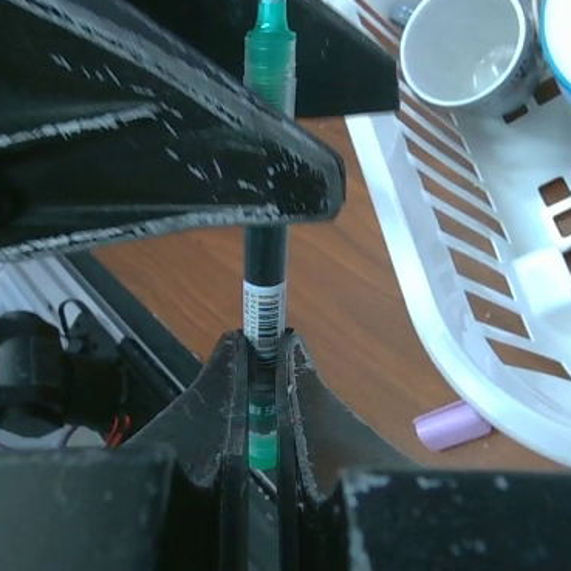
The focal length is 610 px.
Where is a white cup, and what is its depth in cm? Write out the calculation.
Position in the image: (468, 39)
Edges: (401, 44), (536, 44)
Size in pixels = 536 − 401 = 135 px
Real size ≈ 7.1 cm
Distance from the camera = focal length × real size / size in pixels = 610 × 7.1 / 135 = 32.1 cm
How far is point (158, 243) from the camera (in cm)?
59.2
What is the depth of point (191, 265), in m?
0.555
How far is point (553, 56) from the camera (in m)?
0.302
